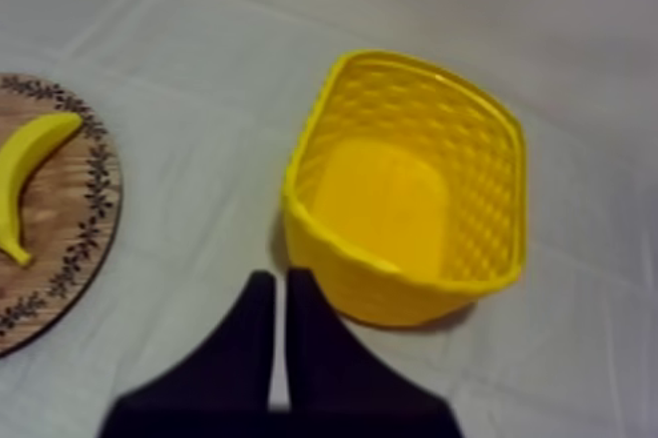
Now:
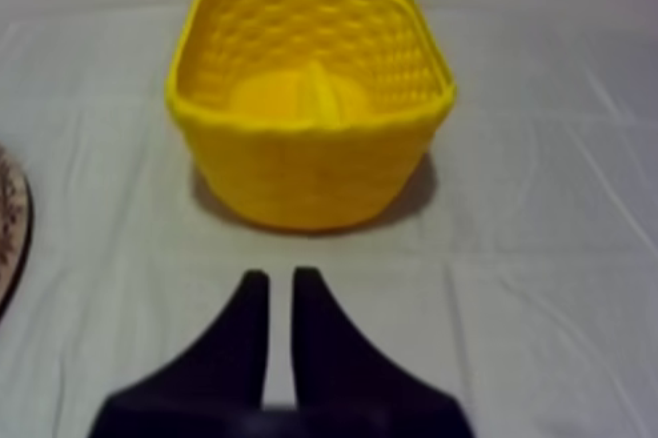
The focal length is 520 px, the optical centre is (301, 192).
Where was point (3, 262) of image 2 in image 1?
[85, 257]
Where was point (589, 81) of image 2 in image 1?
[641, 239]
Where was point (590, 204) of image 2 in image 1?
[589, 366]
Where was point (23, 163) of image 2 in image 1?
[121, 148]
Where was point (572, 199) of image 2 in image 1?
[576, 356]
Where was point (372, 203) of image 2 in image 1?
[417, 320]
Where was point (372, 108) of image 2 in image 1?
[447, 219]
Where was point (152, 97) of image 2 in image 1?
[257, 124]
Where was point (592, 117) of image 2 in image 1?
[627, 279]
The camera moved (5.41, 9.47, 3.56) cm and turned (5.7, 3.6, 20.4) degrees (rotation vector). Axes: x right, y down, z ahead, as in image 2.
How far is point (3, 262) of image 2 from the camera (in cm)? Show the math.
In image 1: (85, 257)
Lens distortion: too large to triangulate
Depth ≈ 31.8 cm
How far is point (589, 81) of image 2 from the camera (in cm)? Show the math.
In image 1: (641, 239)
Lens distortion: too large to triangulate
Depth ≈ 51.6 cm
